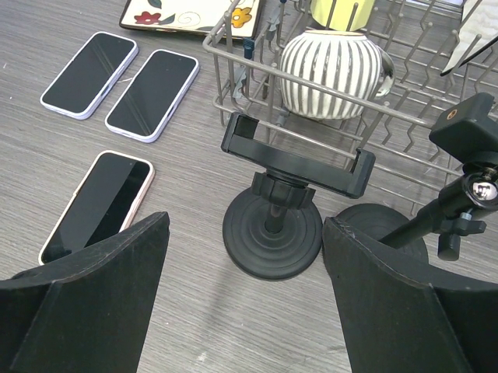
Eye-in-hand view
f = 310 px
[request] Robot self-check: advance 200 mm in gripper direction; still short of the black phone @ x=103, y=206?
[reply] No.
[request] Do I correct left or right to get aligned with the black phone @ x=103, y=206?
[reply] left
